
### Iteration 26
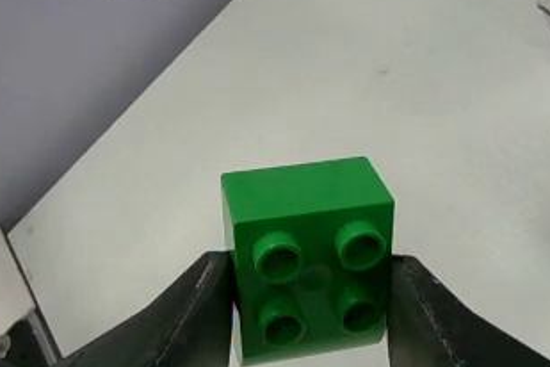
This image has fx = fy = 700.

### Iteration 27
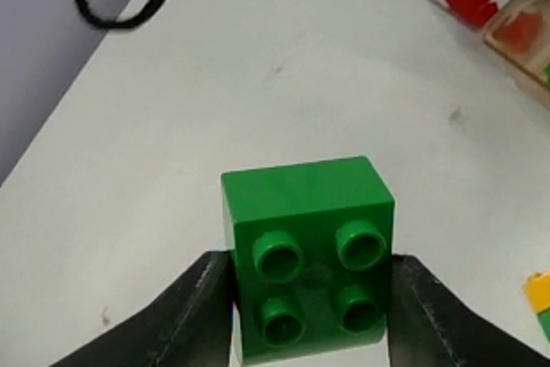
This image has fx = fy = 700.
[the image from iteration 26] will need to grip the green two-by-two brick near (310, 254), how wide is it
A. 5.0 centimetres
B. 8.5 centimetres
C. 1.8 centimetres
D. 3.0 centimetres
D.

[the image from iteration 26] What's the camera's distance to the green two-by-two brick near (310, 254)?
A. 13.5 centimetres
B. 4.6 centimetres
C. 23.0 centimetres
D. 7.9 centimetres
A.

